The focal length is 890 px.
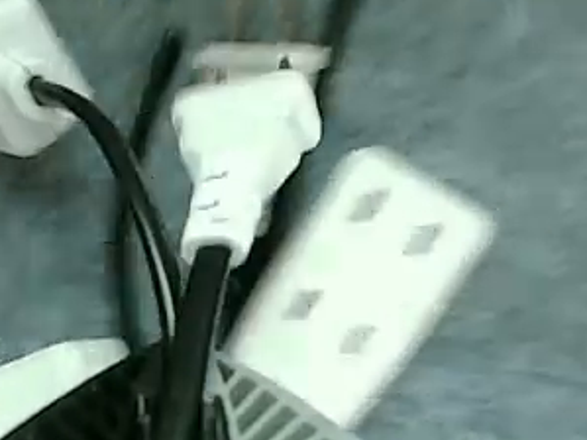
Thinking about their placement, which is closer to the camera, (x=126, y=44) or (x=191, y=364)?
(x=191, y=364)

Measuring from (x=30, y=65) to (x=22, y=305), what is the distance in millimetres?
58

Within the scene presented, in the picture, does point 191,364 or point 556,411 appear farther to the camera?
point 556,411

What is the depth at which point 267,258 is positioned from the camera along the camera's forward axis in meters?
0.182

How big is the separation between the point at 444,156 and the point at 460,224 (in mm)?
16

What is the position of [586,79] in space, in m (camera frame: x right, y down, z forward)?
(0.056, -0.027, 0.179)

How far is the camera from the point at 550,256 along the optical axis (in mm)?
180

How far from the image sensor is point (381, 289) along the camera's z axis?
17.1cm

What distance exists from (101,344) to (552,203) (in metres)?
0.098

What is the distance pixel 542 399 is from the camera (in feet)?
0.589

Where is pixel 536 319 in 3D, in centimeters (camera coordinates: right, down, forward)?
(4.7, 1.9, 18.0)

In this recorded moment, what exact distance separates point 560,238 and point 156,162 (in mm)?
84

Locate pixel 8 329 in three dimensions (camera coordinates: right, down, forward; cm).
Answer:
(-6.5, 2.5, 19.9)

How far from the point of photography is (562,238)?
7.09 inches

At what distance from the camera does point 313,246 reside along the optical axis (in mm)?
174

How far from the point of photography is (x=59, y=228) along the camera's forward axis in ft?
0.647

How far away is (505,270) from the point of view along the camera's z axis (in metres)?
0.182

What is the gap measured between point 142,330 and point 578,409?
0.090 metres

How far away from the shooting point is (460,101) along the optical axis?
18.3 cm

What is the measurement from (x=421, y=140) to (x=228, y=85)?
1.59 inches
